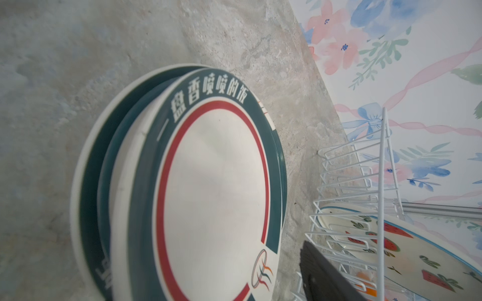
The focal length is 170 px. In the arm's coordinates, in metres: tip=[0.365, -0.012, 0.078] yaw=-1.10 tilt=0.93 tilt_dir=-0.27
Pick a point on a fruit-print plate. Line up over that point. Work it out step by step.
Fruit-print plate: pixel (427, 267)
Going straight down, the gripper lands at: (181, 229)
Error right in the image ≈ 0.295 m
Error up in the image ≈ -0.071 m
Image right, in the arm's axes = (cos(yaw), sin(yaw)) = (cos(-1.10), sin(-1.10)) = (0.454, -0.891)
Image up, in the arm's axes = (-sin(yaw), cos(yaw)) = (0.891, 0.454)
Move = error right × image right + error up × image up = 0.295 × (0.454, -0.891) + (-0.071) × (0.891, 0.454) = (0.071, -0.295) m
New position = tip + move = (0.365, -0.012) + (0.071, -0.295) = (0.436, -0.307) m
Length of the move = √(0.071² + (-0.295)²) = 0.303 m
Already lined up (within 0.02 m)? 0.303 ≥ 0.02, so no
